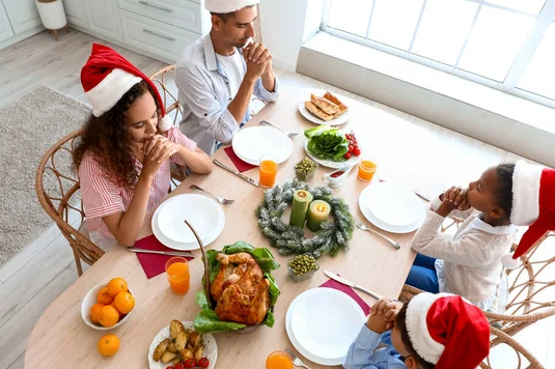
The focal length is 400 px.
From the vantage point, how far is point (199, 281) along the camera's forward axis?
1.26 m

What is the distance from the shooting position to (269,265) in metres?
1.20

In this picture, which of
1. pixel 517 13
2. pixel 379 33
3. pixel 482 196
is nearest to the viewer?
pixel 482 196

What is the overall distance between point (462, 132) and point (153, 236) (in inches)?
113

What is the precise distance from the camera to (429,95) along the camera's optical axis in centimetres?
332

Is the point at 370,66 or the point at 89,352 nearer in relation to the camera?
the point at 89,352

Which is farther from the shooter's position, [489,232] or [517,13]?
[517,13]

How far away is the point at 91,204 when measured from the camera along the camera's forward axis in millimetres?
1331

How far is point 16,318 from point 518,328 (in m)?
2.23

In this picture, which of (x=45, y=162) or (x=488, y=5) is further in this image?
(x=488, y=5)

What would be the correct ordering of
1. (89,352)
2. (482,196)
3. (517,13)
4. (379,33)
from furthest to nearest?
(379,33) > (517,13) > (482,196) > (89,352)

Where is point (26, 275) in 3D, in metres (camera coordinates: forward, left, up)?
(2.16, 1.37, -0.50)

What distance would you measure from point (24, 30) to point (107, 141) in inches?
132

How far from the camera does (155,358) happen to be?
3.48 feet

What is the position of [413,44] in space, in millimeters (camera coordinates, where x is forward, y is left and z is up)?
(3505, -1183, 1226)

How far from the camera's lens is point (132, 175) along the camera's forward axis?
146 centimetres

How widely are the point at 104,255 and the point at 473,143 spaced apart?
9.84ft

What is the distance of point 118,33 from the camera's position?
12.4ft

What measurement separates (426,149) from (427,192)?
0.90ft

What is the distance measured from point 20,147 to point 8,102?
65 cm

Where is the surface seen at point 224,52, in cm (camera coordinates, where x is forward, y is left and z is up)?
(189, 25, 63)

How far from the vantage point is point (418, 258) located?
5.93ft

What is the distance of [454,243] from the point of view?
145cm
